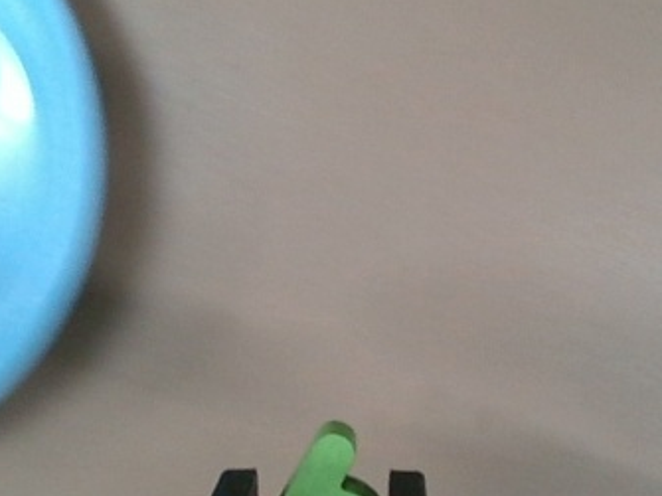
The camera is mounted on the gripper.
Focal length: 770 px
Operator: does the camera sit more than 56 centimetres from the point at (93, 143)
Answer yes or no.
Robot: No
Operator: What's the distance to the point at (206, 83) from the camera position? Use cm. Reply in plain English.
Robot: About 25.4 centimetres.
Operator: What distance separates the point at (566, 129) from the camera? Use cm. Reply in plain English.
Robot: Maybe 24.6 centimetres.
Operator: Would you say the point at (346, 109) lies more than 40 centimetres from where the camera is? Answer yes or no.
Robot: No
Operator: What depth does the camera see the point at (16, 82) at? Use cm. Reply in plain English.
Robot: Maybe 24.9 centimetres.
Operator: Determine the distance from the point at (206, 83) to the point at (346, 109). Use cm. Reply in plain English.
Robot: Roughly 4.7 centimetres.
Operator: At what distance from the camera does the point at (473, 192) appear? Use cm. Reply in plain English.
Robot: Roughly 24.9 centimetres.
